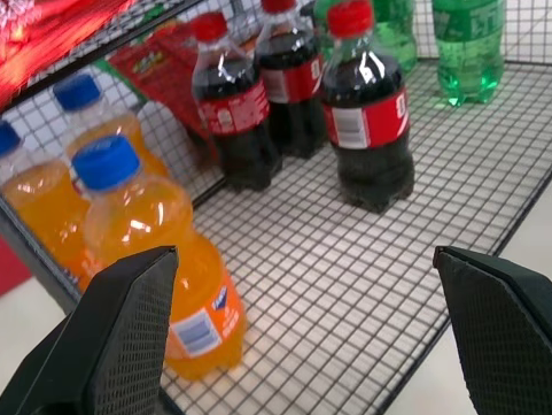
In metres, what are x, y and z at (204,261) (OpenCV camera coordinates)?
(-0.040, 0.030, 0.252)

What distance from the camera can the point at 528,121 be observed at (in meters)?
0.42

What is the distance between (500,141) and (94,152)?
0.34m

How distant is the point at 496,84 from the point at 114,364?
18.90 inches

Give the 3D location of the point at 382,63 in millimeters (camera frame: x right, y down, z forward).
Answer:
(73, -98, 313)

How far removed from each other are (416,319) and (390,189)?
0.11 m

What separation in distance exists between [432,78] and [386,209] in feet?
0.74

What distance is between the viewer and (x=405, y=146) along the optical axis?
1.124ft

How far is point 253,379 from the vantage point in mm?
280

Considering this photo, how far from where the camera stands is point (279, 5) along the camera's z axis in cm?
37.9

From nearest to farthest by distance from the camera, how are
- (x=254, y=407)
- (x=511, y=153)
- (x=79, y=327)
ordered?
(x=79, y=327)
(x=254, y=407)
(x=511, y=153)

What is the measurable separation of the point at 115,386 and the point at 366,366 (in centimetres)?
22.9

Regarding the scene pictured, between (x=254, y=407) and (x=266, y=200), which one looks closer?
(x=254, y=407)

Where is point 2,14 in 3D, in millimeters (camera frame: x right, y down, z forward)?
(-89, -63, 144)

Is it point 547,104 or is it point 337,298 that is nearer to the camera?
point 337,298

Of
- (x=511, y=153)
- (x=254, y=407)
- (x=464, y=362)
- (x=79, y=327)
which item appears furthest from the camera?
(x=511, y=153)

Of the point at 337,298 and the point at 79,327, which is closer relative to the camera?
the point at 79,327

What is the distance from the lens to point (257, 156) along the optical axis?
409mm

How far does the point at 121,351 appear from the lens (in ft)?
0.22

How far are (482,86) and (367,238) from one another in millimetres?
216

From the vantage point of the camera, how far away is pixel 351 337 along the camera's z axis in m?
0.29

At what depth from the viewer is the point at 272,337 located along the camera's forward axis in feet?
0.99

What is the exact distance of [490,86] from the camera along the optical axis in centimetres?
45.1
